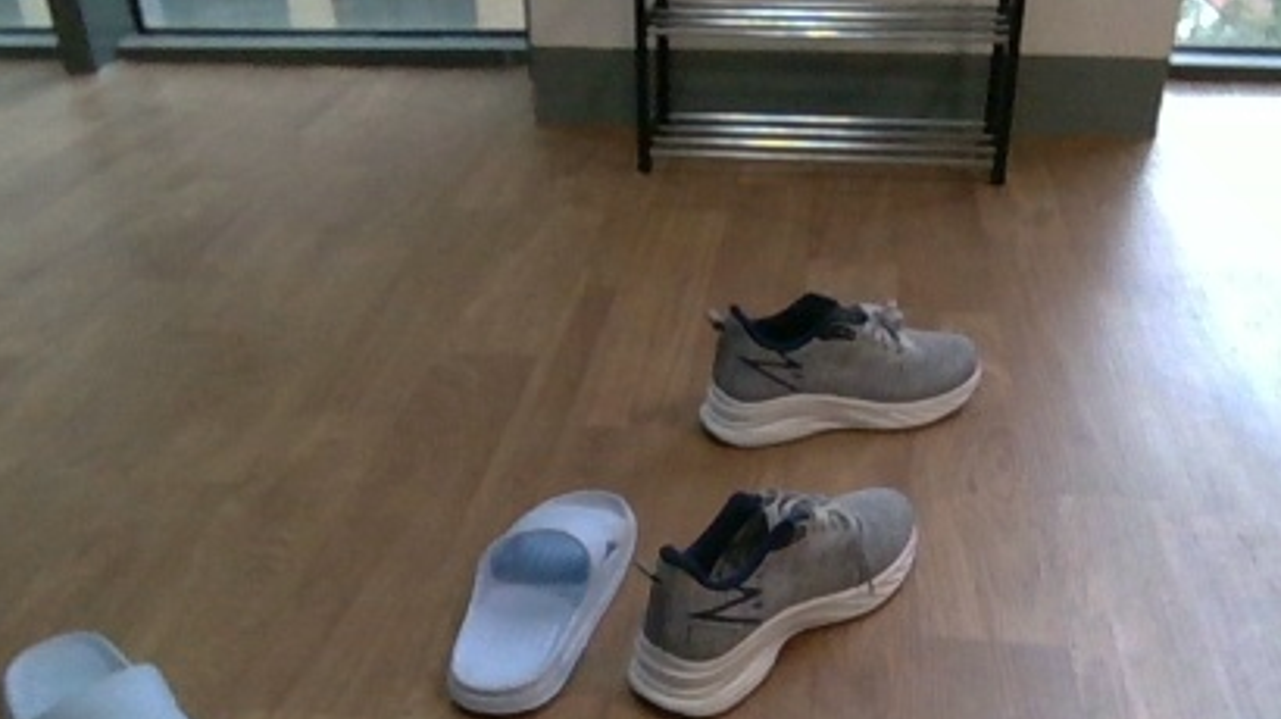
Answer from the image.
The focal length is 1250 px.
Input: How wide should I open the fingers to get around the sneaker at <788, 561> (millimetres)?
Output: Approx. 100mm.
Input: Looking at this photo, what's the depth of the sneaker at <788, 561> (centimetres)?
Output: Approx. 87.8cm.
